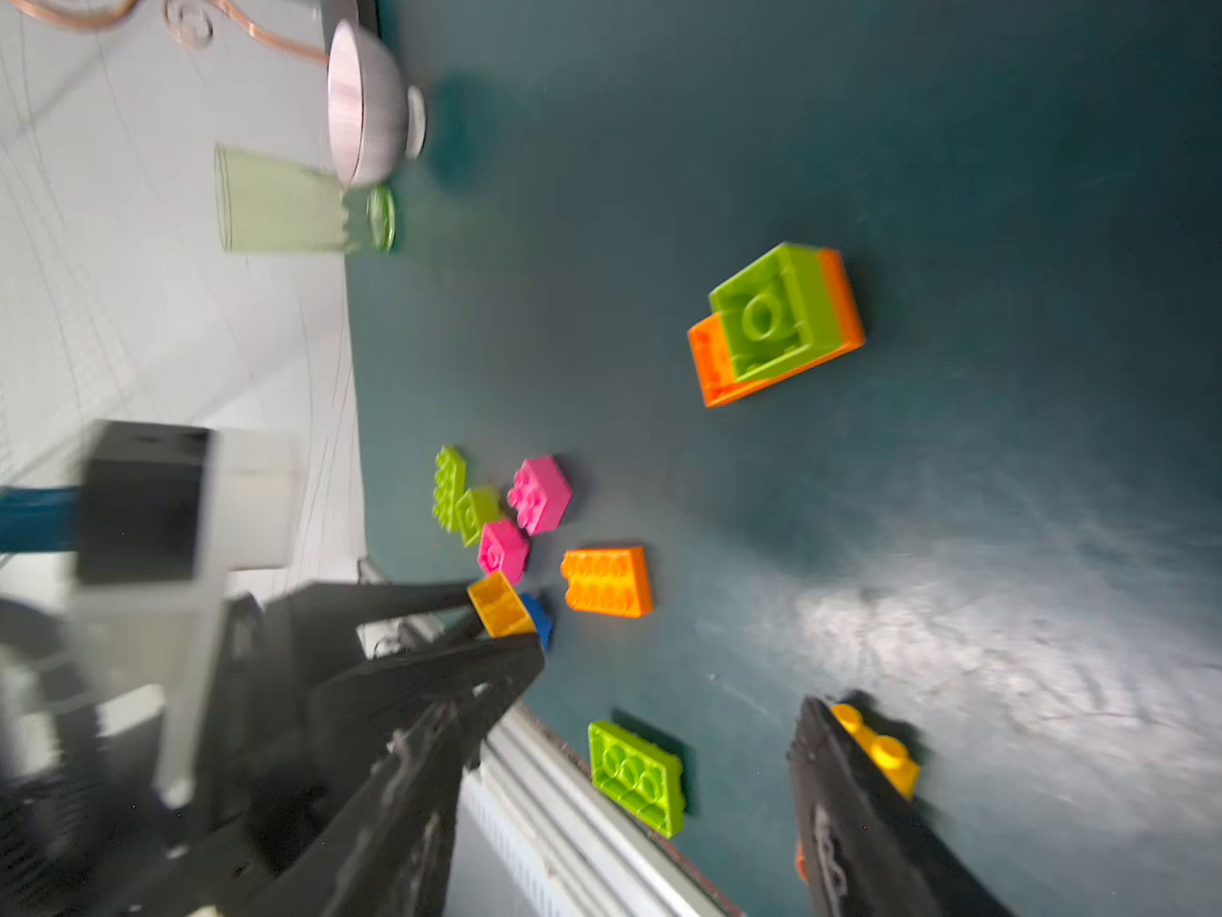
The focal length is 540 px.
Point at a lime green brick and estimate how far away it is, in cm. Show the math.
Pixel: (448, 463)
Endpoints: (447, 530), (451, 448)
Apparent span = √((451 − 447)² + (530 − 448)²) = 82 px
Real span ≈ 7.1 cm
Depth = focal length × real span ÷ apparent span = 540 × 7.1 ÷ 82 = 46.8 cm
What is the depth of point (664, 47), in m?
0.244
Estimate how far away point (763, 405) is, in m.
0.216
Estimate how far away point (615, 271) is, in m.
0.282
